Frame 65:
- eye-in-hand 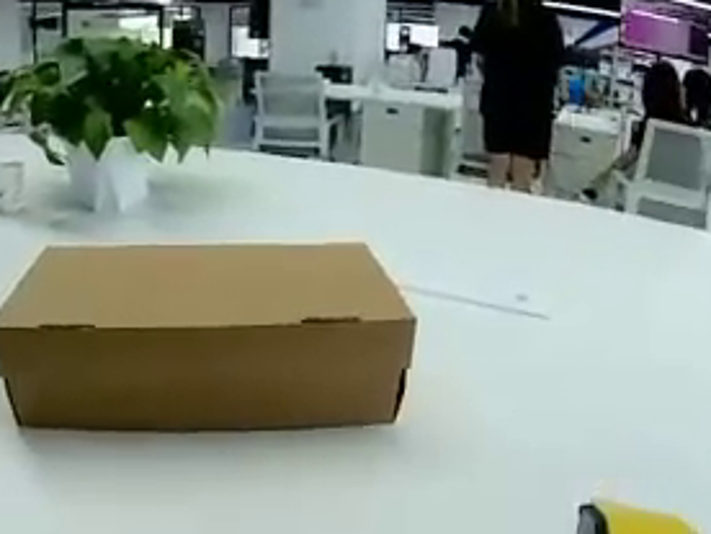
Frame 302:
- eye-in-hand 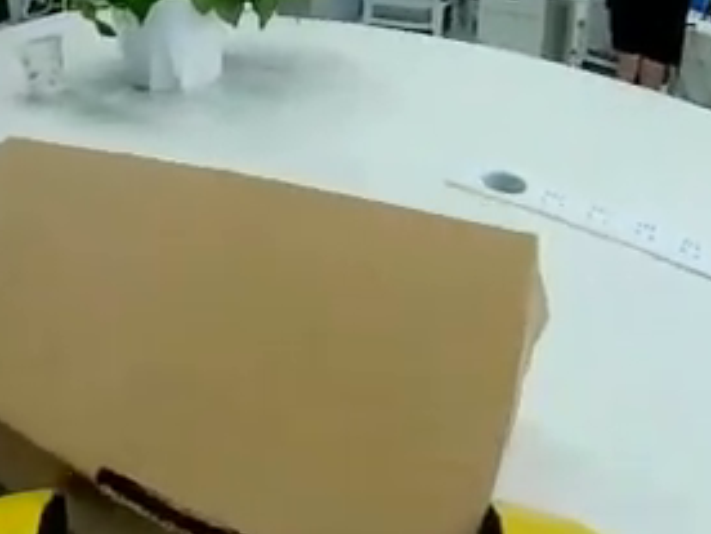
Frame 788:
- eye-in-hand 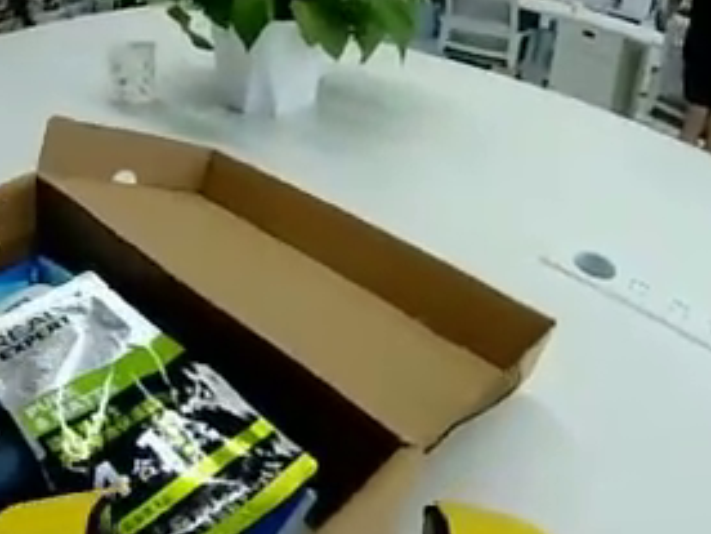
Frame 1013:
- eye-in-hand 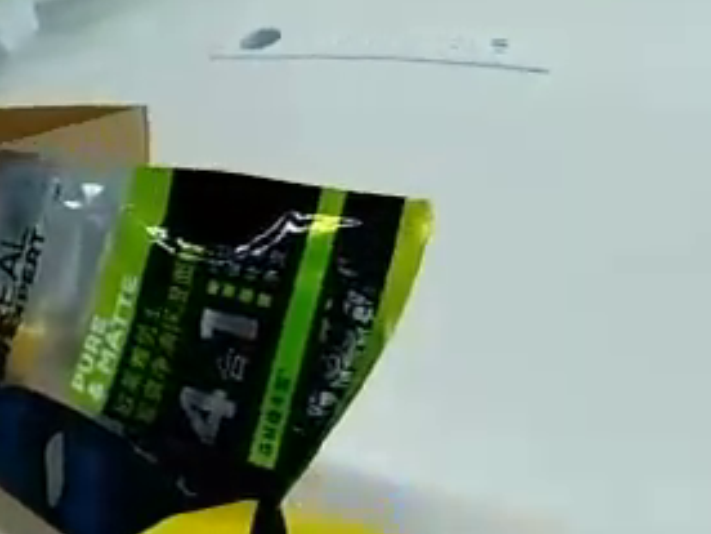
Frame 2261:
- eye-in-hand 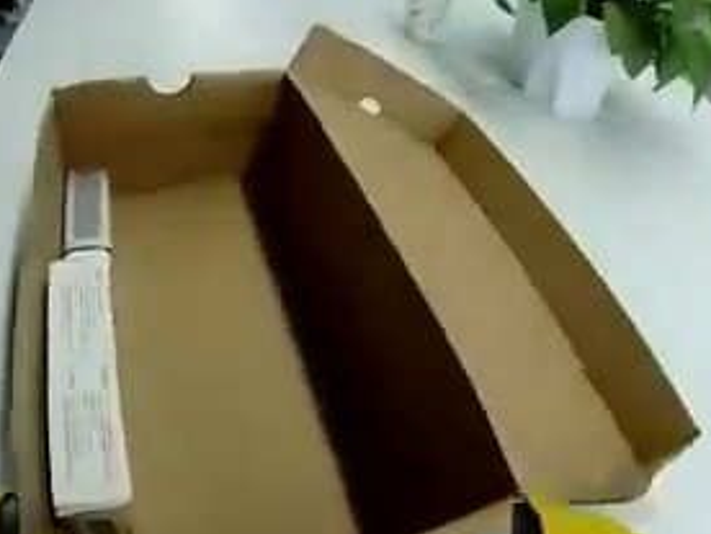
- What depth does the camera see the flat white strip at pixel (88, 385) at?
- 0.18 m
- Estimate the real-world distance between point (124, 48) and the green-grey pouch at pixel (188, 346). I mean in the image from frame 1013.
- 0.51 m
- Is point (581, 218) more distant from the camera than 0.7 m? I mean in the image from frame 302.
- No
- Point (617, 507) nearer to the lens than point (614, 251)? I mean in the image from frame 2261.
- Yes
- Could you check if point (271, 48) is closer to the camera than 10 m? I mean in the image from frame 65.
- Yes
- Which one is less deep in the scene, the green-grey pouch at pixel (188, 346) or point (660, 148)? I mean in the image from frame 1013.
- The green-grey pouch at pixel (188, 346)
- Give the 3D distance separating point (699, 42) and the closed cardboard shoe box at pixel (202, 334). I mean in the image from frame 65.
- 3.63 m
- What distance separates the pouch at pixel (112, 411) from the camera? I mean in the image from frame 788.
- 0.19 m
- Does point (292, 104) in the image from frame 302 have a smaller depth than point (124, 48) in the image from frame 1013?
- No
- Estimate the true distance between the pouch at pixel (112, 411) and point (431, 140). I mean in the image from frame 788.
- 0.55 m
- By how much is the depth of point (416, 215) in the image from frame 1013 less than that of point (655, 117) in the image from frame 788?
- 2.50 m
